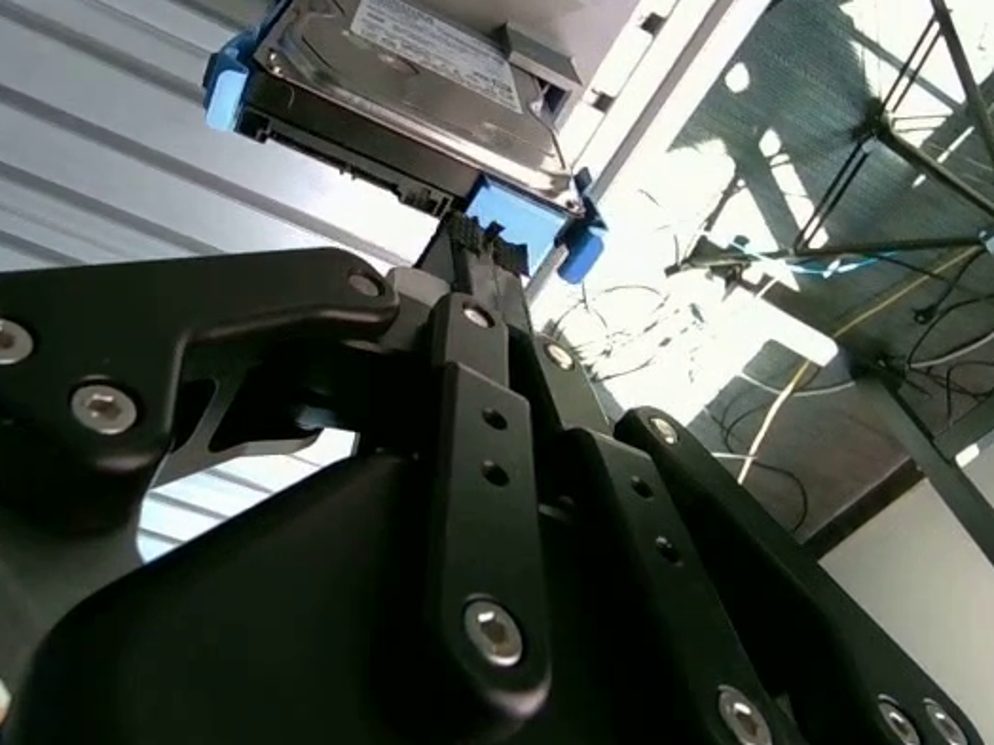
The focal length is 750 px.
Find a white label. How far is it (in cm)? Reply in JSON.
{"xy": [389, 23], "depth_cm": 26.0}
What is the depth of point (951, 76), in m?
1.146
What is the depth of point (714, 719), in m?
0.065
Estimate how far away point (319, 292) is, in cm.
10.6
